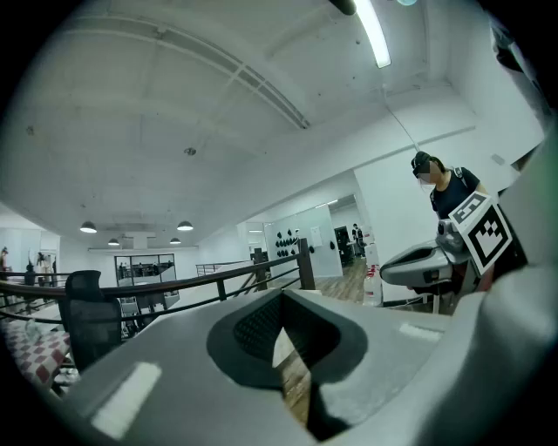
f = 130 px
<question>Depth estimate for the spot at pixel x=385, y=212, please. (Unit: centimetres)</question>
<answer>Roughly 154cm.</answer>
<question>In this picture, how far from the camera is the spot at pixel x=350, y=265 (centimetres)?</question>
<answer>Roughly 447cm.</answer>
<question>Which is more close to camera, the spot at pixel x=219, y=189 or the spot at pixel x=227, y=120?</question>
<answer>The spot at pixel x=227, y=120.</answer>
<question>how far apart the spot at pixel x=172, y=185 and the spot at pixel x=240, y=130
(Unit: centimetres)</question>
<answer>Roughly 245cm.</answer>
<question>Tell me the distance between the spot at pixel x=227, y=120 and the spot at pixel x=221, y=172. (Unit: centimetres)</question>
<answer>Roughly 163cm.</answer>
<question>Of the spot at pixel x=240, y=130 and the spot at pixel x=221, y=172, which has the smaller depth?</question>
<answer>The spot at pixel x=240, y=130.</answer>
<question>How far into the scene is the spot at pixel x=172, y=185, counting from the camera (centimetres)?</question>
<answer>Roughly 298cm.</answer>
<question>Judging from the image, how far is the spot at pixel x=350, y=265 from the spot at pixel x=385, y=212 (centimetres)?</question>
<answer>Roughly 357cm.</answer>
